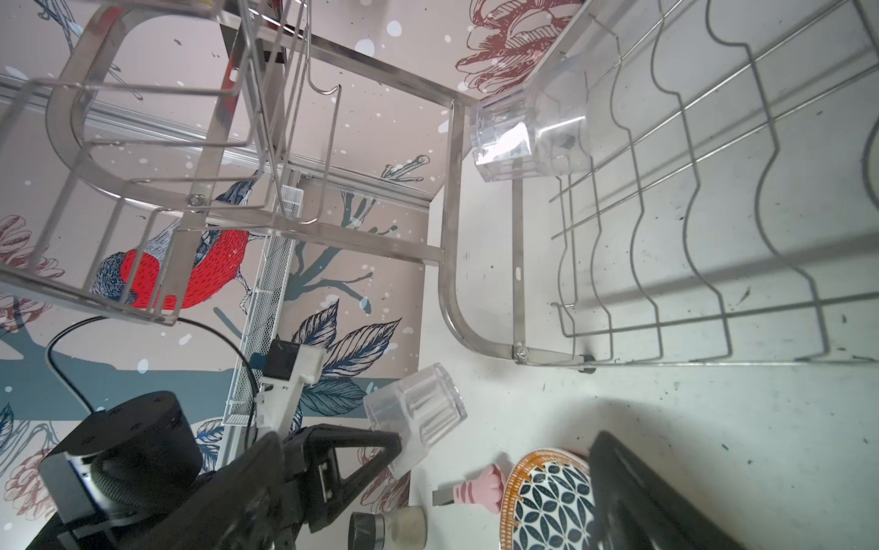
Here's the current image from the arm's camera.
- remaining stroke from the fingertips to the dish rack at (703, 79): 0.198 meters
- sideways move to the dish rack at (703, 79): right 0.198 meters
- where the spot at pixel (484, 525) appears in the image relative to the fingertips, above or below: below
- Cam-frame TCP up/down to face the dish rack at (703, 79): up
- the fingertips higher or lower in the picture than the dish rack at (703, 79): lower
